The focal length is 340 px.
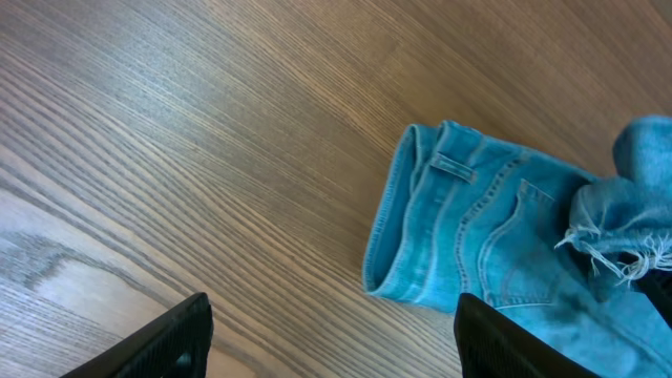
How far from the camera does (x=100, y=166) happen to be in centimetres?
28.0

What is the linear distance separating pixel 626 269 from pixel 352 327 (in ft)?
0.779

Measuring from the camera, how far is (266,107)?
314 mm

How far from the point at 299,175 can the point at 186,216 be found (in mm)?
107

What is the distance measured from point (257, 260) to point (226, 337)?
76 millimetres

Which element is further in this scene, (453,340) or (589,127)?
(589,127)

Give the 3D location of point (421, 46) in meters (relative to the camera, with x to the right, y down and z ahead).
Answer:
(0.088, -0.150, 0.354)

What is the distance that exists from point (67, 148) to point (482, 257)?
1.187 feet

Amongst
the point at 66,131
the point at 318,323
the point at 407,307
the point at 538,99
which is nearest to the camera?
the point at 66,131

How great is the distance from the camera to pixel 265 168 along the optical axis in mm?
316

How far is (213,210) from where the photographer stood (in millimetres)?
305

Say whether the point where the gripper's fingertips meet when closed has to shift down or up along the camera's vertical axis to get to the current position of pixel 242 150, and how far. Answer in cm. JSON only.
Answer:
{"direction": "up", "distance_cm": 6.9}

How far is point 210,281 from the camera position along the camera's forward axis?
30.6cm

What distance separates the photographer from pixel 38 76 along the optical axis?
266 mm

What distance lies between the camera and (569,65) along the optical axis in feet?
1.338

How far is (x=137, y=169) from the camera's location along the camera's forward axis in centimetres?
28.7

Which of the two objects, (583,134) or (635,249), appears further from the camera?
(583,134)

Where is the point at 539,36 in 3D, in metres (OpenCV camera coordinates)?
(0.237, -0.180, 0.395)

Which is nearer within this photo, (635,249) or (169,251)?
(635,249)

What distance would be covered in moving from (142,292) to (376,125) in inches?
10.37

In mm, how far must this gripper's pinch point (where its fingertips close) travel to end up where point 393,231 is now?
213

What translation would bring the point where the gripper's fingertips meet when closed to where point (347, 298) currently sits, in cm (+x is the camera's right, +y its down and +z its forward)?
(1.1, 7.5, 24.6)

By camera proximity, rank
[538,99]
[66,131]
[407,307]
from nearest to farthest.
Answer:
[66,131]
[407,307]
[538,99]

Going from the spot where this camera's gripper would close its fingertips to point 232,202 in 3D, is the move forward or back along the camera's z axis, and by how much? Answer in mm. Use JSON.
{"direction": "forward", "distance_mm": 214}

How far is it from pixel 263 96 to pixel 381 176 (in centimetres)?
13.9

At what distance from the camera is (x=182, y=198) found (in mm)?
298

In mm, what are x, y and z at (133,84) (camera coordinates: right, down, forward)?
(-171, -89, 284)
